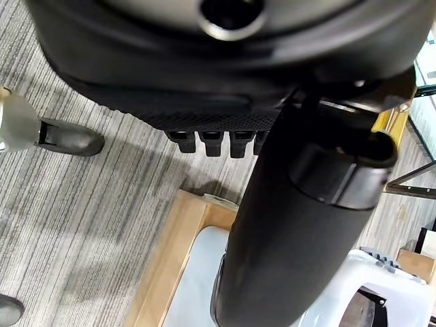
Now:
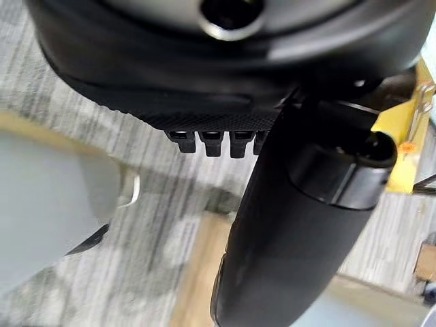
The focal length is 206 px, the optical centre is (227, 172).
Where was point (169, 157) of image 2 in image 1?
[146, 132]
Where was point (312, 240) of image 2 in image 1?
on the gripper
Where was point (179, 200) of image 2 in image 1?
[153, 176]
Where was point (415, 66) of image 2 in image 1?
on the gripper
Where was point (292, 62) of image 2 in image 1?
on the gripper
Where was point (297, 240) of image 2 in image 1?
on the gripper
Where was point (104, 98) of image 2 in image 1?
on the gripper
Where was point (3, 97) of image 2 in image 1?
out of view
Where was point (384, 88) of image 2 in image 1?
on the gripper
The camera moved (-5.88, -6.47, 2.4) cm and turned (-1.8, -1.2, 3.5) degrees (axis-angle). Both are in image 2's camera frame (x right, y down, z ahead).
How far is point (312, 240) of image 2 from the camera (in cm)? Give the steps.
Same point in image 1: it moves with the camera, so can't triangulate
Depth by eye ≈ 6.4 cm
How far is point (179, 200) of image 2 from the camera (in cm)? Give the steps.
Same point in image 1: (153, 176)
Lens distortion: small
With the camera's turn undone = (153, 176) rotated by (1.8, 1.2, -3.5) degrees = (158, 174)
Parallax in y = 174 - 200 = -26 px
Pixels from centre = 174 - 172 = 2 px
Depth = (focal length * move down - pixels from centre * move ahead) / parallax = (206 * (-6.47) - 2 * 2.4) / (-26) = (-1332.82 - 4.8) / (-26) = -1337.62 / (-26) = 51.4 cm
